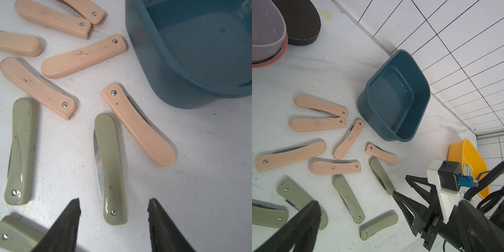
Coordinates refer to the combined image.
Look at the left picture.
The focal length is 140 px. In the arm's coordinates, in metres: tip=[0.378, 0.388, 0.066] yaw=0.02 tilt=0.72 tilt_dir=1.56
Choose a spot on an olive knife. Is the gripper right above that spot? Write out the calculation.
Olive knife: at (110, 165)
Going straight down, the gripper lands at: (113, 195)
Offset right in the picture ≈ -0.002 m
Offset up in the picture ≈ 0.025 m
Picture right, in the arm's axes = (cos(yaw), sin(yaw)) = (cos(0.02), sin(0.02)) = (1.000, 0.020)
Picture up, in the arm's axes = (-sin(yaw), cos(yaw)) = (-0.020, 1.000)
Move = offset right × picture right + offset up × picture up = -0.002 × (1.000, 0.020) + 0.025 × (-0.020, 1.000) = (-0.003, 0.025) m
Target = tip + move = (0.378, 0.388) + (-0.003, 0.025) = (0.375, 0.413) m
Distance to move = √((-0.003)² + 0.025²) = 0.025 m
Lined up (within 0.02 m)? 0.025 ≥ 0.02, so no
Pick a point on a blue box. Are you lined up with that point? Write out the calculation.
Blue box: at (223, 54)
Going straight down, the gripper lands at: (113, 195)
Offset right in the picture ≈ 0.128 m
Offset up in the picture ≈ 0.144 m
Picture right, in the arm's axes = (cos(yaw), sin(yaw)) = (cos(0.02), sin(0.02)) = (1.000, 0.020)
Picture up, in the arm's axes = (-sin(yaw), cos(yaw)) = (-0.020, 1.000)
Move = offset right × picture right + offset up × picture up = 0.128 × (1.000, 0.020) + 0.144 × (-0.020, 1.000) = (0.125, 0.147) m
Target = tip + move = (0.378, 0.388) + (0.125, 0.147) = (0.503, 0.535) m
Distance to move = √(0.125² + 0.147²) = 0.193 m
Lined up (within 0.02 m)? 0.193 ≥ 0.02, so no
